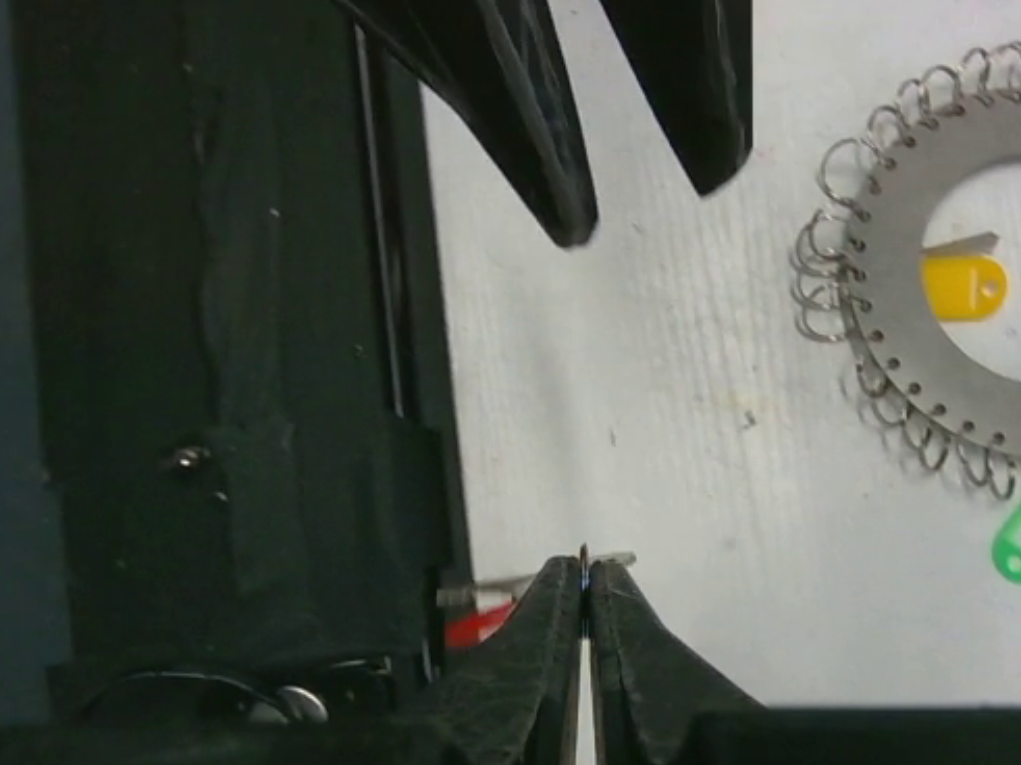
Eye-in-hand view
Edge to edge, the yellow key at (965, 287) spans 31 millimetres.
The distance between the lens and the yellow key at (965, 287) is 294 millimetres.
